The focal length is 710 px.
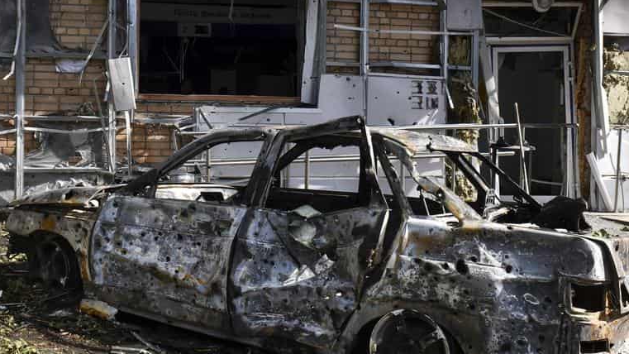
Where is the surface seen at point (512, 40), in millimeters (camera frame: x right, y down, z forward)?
(2789, -1942, 10145)

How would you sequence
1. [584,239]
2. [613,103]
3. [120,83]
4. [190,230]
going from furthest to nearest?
[613,103]
[120,83]
[190,230]
[584,239]

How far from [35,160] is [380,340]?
592cm

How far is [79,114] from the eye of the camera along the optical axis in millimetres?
8422

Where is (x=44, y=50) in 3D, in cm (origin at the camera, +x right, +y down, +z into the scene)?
(-324, -151, 829)

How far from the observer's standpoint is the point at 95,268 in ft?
15.6

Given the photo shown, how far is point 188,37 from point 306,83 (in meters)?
1.90

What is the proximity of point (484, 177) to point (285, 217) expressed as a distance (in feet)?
4.93

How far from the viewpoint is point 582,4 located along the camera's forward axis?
32.9 feet

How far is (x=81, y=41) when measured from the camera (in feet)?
27.5

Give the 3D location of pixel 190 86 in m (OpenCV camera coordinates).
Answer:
(-1.61, -1.17, 9.10)

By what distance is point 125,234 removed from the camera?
4.65 meters

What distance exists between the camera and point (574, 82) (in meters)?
10.2

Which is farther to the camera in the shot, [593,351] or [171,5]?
[171,5]

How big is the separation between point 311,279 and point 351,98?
5307 mm

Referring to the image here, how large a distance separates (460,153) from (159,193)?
7.64ft

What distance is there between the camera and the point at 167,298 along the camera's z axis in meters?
4.44

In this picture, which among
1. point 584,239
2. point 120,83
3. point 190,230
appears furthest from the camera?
point 120,83

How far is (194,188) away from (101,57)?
344 centimetres

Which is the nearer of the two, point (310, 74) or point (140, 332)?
point (140, 332)

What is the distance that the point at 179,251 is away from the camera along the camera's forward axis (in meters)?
4.41

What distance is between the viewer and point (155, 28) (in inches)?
358
